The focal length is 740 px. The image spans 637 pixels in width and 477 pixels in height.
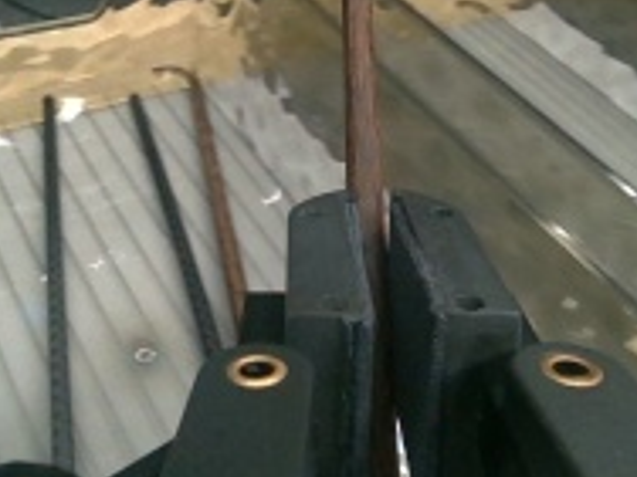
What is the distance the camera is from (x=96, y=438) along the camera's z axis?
194 millimetres

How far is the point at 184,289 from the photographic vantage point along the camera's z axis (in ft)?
0.76

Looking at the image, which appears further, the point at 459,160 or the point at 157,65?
the point at 157,65

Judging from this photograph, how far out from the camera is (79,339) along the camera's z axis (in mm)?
213

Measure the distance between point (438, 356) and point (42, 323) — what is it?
6.51 inches

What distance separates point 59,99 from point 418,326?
0.23 m

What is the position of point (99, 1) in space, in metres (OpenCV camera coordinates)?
(-0.081, -0.087, 0.265)

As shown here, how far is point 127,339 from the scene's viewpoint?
0.707 ft

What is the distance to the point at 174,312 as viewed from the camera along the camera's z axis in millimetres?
224

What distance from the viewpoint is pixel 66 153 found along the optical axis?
262 millimetres

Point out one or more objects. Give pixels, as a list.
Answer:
- brown chopstick (360, 55)

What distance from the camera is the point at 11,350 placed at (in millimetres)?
206

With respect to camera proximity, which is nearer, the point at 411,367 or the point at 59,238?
the point at 411,367

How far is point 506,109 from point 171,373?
4.76 inches

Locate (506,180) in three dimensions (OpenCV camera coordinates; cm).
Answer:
(4.6, -1.4, 18.2)

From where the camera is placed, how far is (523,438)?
0.221ft

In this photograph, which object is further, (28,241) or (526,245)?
(28,241)

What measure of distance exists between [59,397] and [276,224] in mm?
93
